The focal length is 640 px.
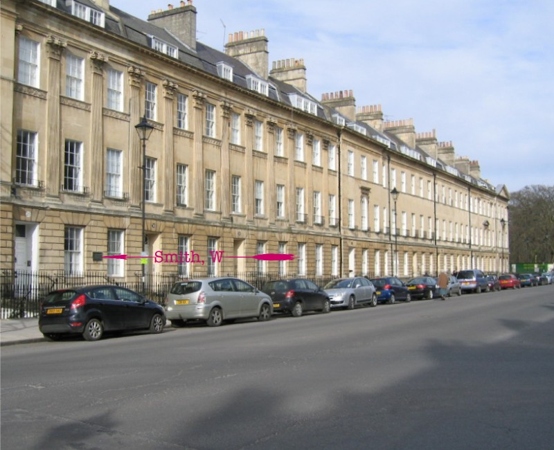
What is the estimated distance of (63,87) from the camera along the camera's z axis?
28.1m

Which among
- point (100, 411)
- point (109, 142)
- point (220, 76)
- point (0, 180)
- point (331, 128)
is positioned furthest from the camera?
point (331, 128)

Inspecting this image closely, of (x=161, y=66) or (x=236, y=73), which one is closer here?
(x=161, y=66)

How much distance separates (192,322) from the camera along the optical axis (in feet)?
77.7

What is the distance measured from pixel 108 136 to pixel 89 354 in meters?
18.0

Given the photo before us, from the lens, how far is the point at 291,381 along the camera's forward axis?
995 cm

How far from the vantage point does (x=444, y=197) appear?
7462 cm

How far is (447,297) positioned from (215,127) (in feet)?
63.4

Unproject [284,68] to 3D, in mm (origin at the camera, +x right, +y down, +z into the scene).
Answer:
(651, -12831, 52719)

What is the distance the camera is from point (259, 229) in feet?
131

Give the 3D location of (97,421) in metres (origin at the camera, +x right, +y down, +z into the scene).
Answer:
(-2.09, 2.28, 7.50)

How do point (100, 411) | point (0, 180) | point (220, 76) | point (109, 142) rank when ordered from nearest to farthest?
1. point (100, 411)
2. point (0, 180)
3. point (109, 142)
4. point (220, 76)

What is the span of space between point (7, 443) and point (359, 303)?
89.0ft

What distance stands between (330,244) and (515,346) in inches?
1327

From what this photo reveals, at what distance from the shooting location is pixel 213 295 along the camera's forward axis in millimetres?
21297

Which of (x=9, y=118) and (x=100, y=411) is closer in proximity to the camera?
(x=100, y=411)

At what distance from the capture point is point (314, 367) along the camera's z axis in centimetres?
1134

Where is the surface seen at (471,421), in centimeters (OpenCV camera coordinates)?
(225, 227, 745)

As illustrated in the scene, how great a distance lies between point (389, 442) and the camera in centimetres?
656

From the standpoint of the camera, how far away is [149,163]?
32.5m

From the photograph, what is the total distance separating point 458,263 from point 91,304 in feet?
221

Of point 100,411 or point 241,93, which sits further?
point 241,93

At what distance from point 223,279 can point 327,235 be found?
2592cm
